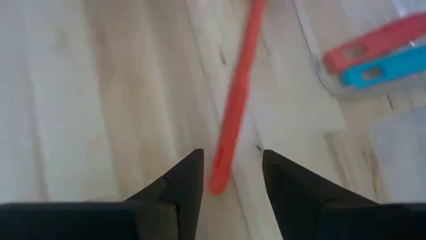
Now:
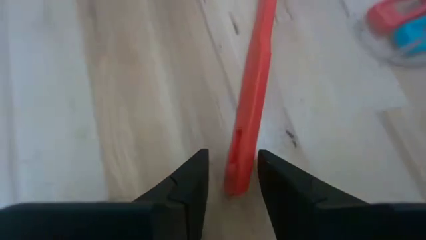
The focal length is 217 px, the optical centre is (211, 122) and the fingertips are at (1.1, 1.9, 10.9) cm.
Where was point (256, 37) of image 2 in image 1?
[238, 71]
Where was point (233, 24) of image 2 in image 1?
[221, 56]
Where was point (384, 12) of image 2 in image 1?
[336, 58]
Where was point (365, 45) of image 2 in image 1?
[320, 81]
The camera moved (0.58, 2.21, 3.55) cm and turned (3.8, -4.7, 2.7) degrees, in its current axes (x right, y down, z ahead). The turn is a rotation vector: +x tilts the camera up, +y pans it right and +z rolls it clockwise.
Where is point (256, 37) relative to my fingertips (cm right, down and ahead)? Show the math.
Same point in image 1: (238, 71)
Lens distortion: small
Without the rotation = (238, 71) rotated by (-3.8, 4.7, -2.7) degrees = (254, 84)
Disparity in y = 84 − 37 = 47 px
Pixels from centre = 84 − 122 = -38 px
Depth = (focal length × move down − pixels from centre × move ahead) ÷ disparity = (217 × 2.21 − (-38) × 3.55) ÷ 47 = (479.57 − (-134.9)) ÷ 47 = 614.47 ÷ 47 = 13.1 cm
Right of the camera = (x − centre x) × depth ÷ focal length = (256 − 211) × 13.1 ÷ 217 = 2.7 cm
Down from the camera = (y − centre y) × depth ÷ focal length = (37 − 122) × 13.1 ÷ 217 = -5.1 cm
Offset = (right, down, depth) − fingertips = (2.7, -5.1, 13.1) − (1.1, 1.9, 10.9) = (1.6, -7.0, 2.2) cm
Between the fingers? no
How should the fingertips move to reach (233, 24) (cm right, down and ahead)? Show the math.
Same point in image 1: (221, 56)
Lens distortion: small
Without the rotation = (221, 56) rotated by (-3.8, 4.7, -2.7) degrees = (236, 70)
Disparity in y = 70 − 24 = 46 px
Pixels from centre = 70 − 122 = -52 px
Depth = (focal length × move down − pixels from centre × move ahead) ÷ disparity = (217 × 2.21 − (-52) × 3.55) ÷ 46 = (479.57 − (-184.6)) ÷ 46 = 664.17 ÷ 46 = 14.4 cm
Right of the camera = (x − centre x) × depth ÷ focal length = (233 − 211) × 14.4 ÷ 217 = 1.5 cm
Down from the camera = (y − centre y) × depth ÷ focal length = (24 − 122) × 14.4 ÷ 217 = -6.5 cm
Offset = (right, down, depth) − fingertips = (1.5, -6.5, 14.4) − (1.1, 1.9, 10.9) = (0.4, -8.4, 3.5) cm
Between the fingers? no
